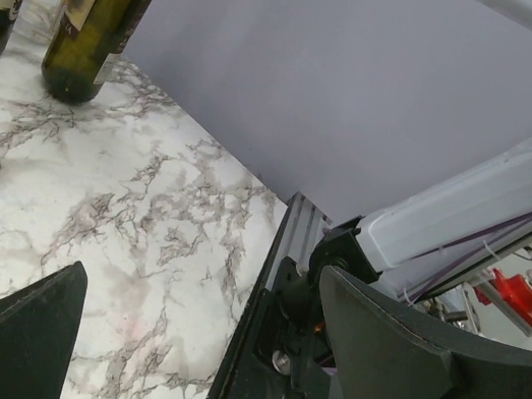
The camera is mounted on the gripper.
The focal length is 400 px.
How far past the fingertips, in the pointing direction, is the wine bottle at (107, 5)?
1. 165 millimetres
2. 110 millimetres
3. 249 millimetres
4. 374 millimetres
4
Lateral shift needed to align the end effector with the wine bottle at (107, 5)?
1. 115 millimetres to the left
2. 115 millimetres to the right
1
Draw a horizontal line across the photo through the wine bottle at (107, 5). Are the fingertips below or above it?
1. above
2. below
2
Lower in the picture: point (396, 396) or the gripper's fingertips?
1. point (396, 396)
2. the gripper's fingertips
1
